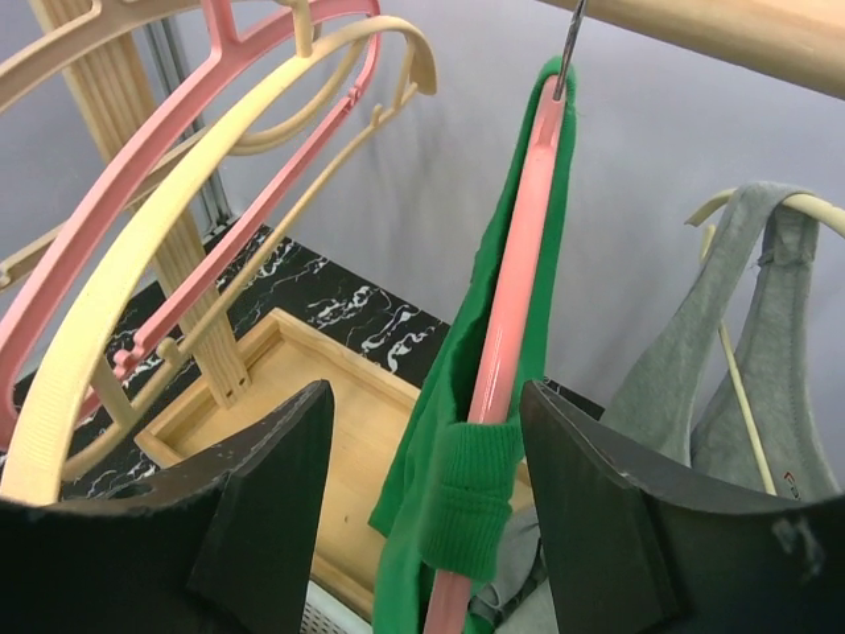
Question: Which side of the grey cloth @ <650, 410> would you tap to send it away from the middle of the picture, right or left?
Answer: left

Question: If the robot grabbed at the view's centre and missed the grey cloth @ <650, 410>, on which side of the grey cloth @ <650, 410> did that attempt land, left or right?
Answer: left

